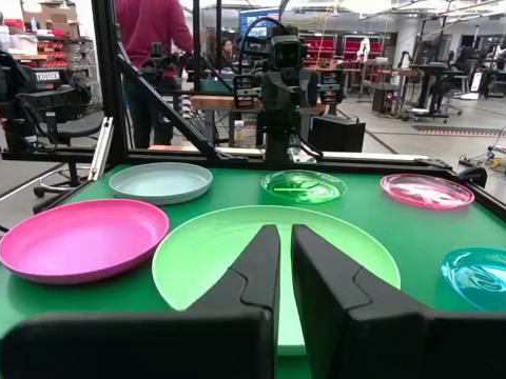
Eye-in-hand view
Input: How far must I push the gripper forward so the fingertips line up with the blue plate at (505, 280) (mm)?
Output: 226
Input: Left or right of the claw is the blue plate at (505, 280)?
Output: right
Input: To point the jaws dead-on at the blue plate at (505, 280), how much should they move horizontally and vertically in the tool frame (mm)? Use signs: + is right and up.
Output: (279, -174)
